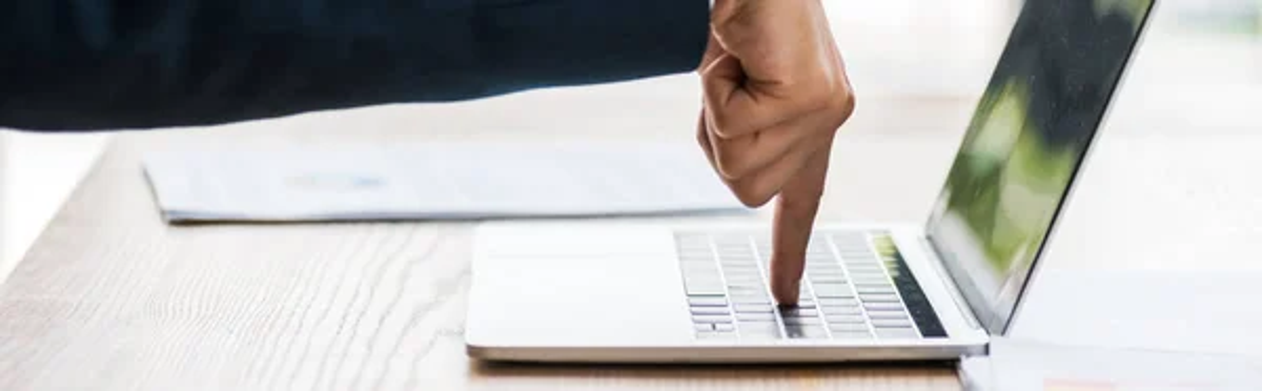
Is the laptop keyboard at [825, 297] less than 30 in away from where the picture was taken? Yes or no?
no
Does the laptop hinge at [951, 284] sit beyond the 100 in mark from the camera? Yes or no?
no
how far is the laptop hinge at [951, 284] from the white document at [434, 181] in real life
about 13.9 in
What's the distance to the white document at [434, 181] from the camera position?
about 53.9 in
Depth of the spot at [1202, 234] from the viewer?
about 46.2 in
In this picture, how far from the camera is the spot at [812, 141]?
about 41.1 in
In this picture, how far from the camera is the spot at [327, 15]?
about 38.1 in
